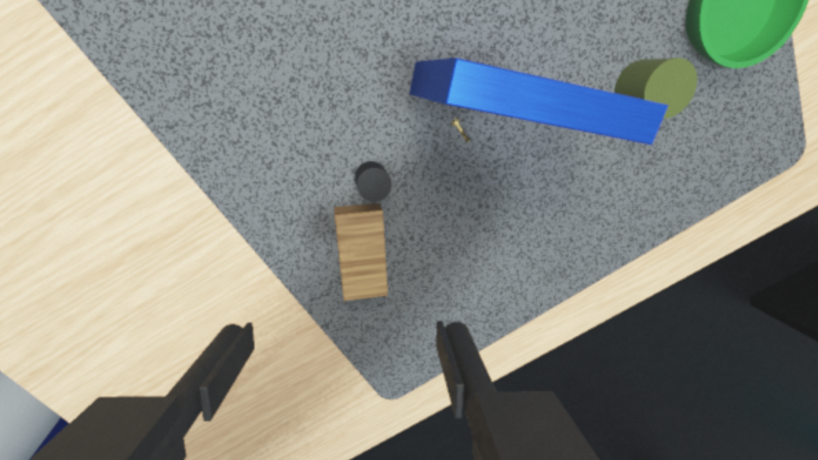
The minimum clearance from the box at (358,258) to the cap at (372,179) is 0.7 cm.
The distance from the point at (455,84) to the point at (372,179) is 9.2 cm.
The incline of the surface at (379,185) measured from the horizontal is 0°.
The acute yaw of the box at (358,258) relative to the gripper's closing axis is 87°.
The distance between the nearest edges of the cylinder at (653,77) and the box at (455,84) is 3.0 cm.
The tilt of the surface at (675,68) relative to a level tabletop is 0°.
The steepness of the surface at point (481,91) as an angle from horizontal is 0°.
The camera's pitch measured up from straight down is 24°.
